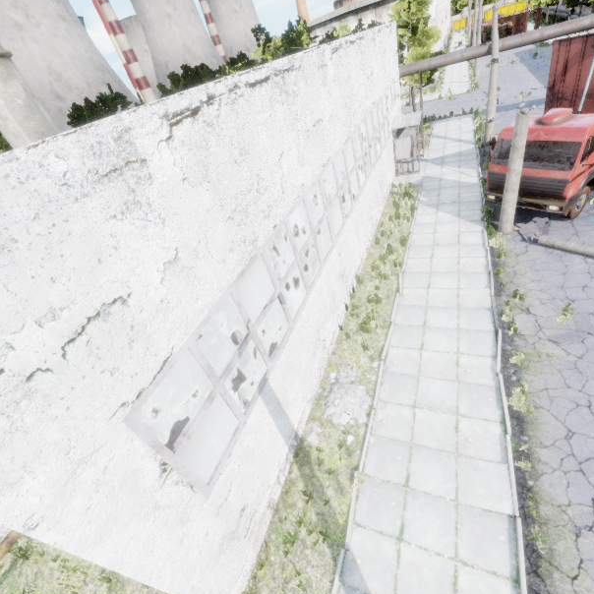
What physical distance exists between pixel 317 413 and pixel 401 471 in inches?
103

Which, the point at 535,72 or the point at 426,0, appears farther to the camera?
the point at 535,72

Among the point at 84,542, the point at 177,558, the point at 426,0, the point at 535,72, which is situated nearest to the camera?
the point at 84,542

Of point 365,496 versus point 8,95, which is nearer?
point 365,496

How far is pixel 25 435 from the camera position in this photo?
302 centimetres

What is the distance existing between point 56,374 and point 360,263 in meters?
11.8

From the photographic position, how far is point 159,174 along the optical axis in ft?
13.8

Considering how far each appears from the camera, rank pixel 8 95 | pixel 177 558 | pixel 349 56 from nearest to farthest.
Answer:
1. pixel 177 558
2. pixel 349 56
3. pixel 8 95

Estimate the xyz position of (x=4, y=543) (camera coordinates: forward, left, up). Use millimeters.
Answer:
(3796, 3452, -2902)

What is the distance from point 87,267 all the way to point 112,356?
3.56ft

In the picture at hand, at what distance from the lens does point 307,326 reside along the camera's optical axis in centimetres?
879

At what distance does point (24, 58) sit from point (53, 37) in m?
8.66

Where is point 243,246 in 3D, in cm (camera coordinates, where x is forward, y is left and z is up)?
(597, 102, 97)

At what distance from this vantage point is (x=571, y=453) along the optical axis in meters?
6.77

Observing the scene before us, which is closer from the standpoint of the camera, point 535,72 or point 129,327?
point 129,327

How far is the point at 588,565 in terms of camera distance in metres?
5.52

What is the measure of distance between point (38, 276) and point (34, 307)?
11.6 inches

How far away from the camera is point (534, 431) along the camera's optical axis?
7284mm

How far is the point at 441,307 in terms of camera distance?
35.8ft

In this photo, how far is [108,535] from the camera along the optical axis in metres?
3.83

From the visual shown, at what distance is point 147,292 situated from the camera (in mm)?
4128

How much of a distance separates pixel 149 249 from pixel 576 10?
89117 millimetres

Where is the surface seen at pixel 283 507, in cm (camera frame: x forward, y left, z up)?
(748, 31, -492)
